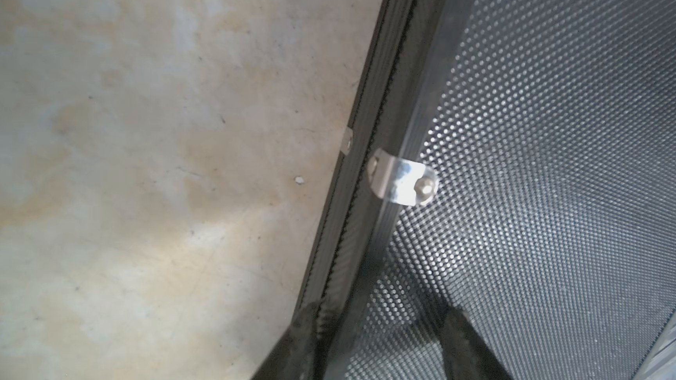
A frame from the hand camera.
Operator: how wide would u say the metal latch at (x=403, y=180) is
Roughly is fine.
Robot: 11 mm
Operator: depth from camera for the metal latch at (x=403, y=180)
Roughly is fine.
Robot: 69 mm
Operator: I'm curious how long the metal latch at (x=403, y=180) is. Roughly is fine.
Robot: 20 mm
